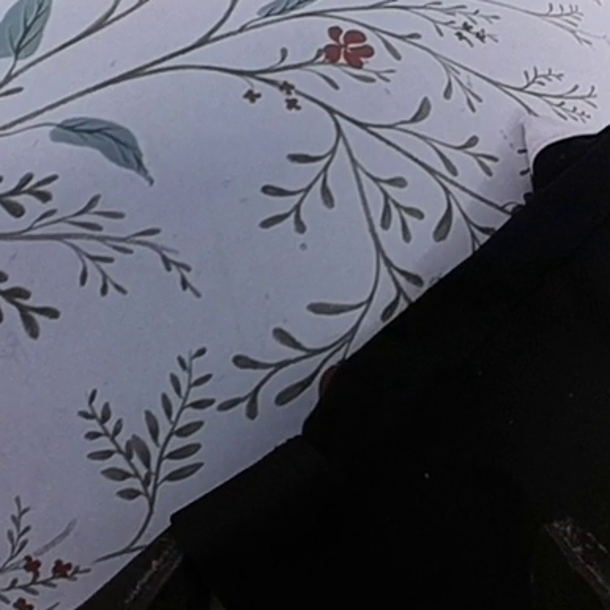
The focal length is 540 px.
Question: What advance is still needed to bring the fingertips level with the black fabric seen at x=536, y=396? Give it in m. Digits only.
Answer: 0.032

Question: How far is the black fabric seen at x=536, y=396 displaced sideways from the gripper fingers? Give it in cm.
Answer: right 4.4

